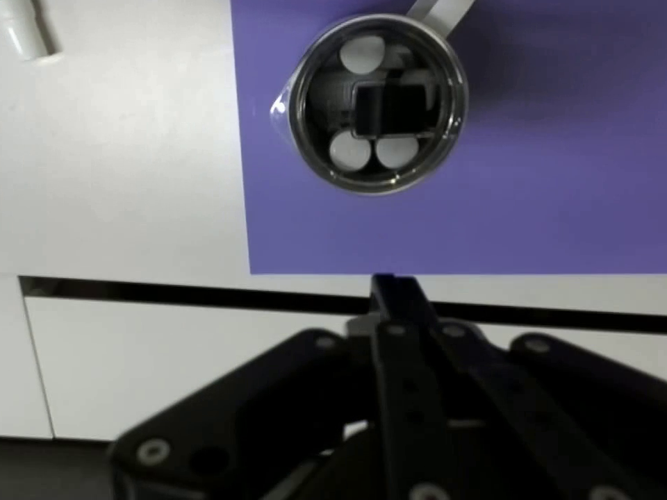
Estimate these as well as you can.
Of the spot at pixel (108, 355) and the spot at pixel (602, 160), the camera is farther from the spot at pixel (108, 355).
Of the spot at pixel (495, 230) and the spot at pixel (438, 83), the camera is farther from the spot at pixel (495, 230).
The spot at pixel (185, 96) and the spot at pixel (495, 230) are 0.239 m apart.
